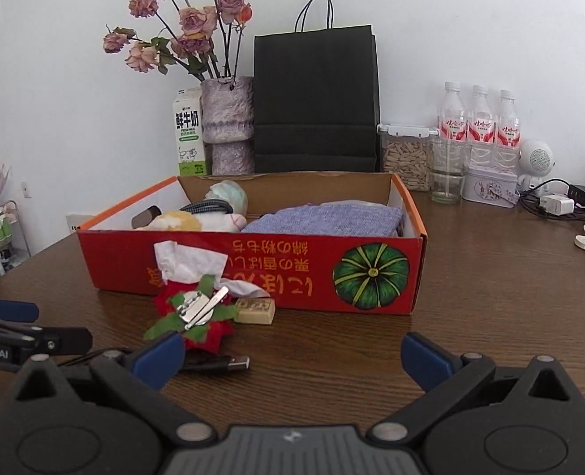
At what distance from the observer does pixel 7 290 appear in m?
0.32

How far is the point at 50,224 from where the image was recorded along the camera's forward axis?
127.7 cm

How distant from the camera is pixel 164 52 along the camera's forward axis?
2.096 ft

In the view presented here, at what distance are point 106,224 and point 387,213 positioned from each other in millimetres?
300

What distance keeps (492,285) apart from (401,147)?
37.4cm

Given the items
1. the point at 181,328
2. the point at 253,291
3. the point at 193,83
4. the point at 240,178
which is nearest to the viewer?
the point at 181,328

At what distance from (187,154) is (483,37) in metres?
0.74

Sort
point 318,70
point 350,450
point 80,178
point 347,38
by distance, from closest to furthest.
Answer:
point 350,450, point 347,38, point 318,70, point 80,178

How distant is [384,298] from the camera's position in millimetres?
256

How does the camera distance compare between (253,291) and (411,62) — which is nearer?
(253,291)

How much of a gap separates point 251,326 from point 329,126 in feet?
1.57

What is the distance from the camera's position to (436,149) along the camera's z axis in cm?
55.2

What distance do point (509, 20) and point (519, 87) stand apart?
15.9 centimetres

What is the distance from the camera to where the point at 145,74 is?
2.751 feet

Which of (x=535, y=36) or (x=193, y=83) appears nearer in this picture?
(x=535, y=36)

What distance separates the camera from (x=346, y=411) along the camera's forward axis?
0.18 m

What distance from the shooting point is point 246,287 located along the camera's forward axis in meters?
0.26

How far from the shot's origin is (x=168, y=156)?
913mm

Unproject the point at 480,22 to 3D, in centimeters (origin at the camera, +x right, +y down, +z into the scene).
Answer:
(40.3, -47.4, 52.3)

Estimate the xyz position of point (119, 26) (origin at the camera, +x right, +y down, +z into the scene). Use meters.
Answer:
(-0.549, -0.684, 0.803)

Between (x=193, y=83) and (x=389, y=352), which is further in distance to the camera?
(x=193, y=83)

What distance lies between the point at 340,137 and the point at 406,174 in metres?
0.15

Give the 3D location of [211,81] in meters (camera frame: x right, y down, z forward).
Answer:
(-0.175, -0.342, 0.655)
